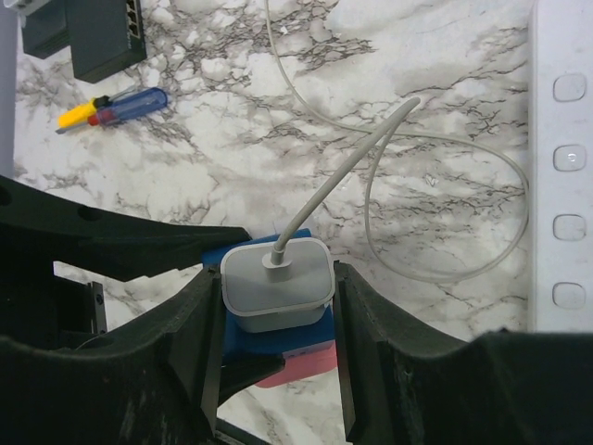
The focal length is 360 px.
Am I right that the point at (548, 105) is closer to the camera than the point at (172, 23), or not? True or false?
true

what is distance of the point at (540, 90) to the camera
approximately 22.2 centimetres

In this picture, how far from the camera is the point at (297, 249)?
approximately 13.5 centimetres

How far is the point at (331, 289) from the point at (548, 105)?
approximately 19.5 centimetres

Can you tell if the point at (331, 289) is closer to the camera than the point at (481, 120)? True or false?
true

